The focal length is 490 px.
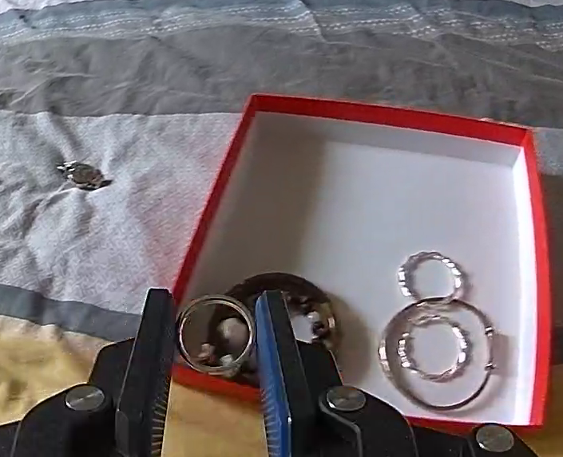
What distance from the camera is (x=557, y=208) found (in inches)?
12.50

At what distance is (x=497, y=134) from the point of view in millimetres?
321

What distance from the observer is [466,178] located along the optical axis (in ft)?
1.108

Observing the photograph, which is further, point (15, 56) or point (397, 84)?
point (15, 56)

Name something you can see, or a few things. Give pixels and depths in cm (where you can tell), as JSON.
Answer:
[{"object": "small silver ring", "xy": [214, 328]}, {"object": "red box", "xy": [536, 242], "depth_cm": 27.4}]

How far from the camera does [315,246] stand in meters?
0.315

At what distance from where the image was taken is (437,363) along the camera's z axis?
0.266m

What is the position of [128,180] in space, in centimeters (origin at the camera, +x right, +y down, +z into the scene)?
(-11.5, -3.6, 36.0)

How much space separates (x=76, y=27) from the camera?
1.745 ft

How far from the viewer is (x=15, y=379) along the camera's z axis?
0.264 meters

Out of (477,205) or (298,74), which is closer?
(477,205)

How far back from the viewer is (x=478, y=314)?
0.917 ft

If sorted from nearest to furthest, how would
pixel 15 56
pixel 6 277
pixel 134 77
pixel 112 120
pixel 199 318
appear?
pixel 199 318
pixel 6 277
pixel 112 120
pixel 134 77
pixel 15 56

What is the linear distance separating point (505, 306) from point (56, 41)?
0.533 meters

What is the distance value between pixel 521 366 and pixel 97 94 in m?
0.415

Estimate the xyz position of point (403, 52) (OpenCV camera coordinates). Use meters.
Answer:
(0.123, -0.168, 0.449)

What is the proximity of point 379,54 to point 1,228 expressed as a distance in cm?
37.0

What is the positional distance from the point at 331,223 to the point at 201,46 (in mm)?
261
